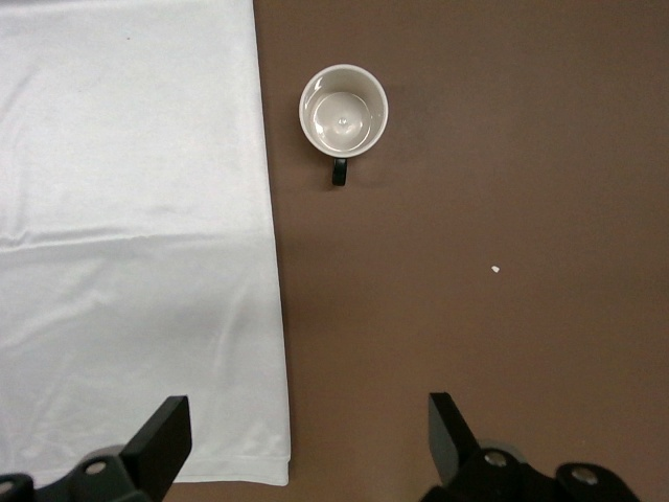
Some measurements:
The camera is 53.1 cm above the tabletop.
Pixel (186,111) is 0.0 cm above the tabletop.
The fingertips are 37.9 cm off the tabletop.
